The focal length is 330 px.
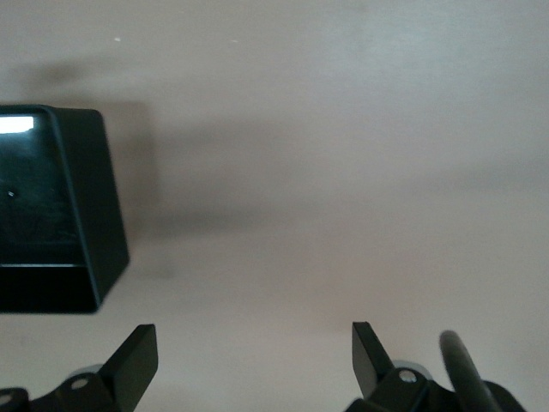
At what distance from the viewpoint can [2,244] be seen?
46.7 cm

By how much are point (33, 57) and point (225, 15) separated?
0.792 feet

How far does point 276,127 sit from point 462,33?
233 mm

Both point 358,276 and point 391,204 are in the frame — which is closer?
point 391,204

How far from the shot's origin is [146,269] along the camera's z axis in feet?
1.610

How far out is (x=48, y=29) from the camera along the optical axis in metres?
0.390

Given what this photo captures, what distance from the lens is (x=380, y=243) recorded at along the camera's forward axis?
0.455m

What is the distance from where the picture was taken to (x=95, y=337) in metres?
0.538

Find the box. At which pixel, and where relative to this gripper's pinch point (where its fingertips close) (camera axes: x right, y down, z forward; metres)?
[81,207], offset (-0.200, -0.060, 0.191)

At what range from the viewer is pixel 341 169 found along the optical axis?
1.393 ft

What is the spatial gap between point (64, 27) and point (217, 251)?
1.089ft

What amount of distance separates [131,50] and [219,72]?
4.23 inches

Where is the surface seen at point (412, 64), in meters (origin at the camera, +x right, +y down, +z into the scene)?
(0.156, -0.164, 0.380)

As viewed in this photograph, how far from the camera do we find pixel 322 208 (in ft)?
1.453

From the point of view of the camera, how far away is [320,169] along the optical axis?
1.399ft

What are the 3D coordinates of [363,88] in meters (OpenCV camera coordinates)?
(0.103, -0.140, 0.391)

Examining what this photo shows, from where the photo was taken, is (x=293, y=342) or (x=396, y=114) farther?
(x=293, y=342)

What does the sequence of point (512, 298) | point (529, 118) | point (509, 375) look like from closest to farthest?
point (529, 118)
point (512, 298)
point (509, 375)
